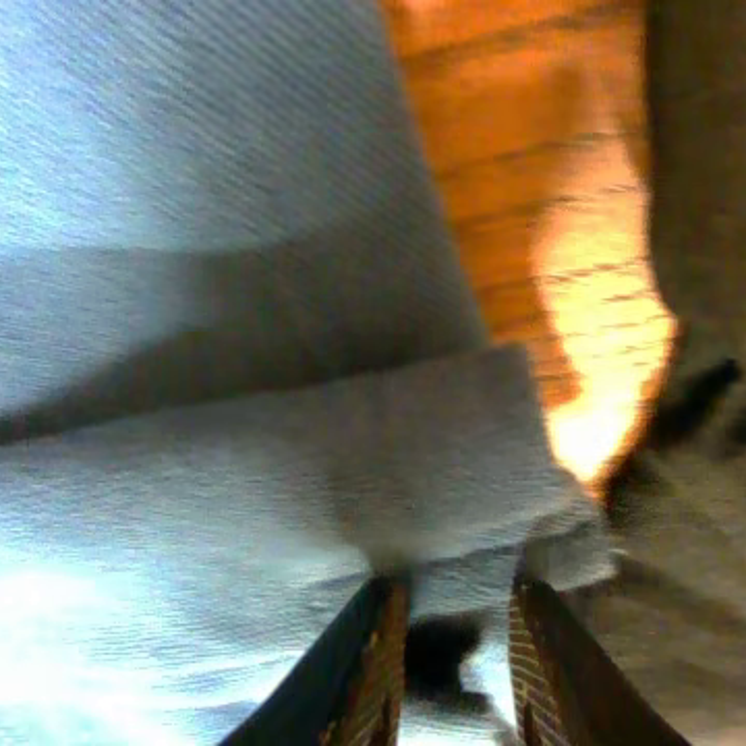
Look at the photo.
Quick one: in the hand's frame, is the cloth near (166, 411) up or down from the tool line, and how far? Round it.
up 1 in

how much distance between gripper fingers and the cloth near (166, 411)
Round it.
2 in

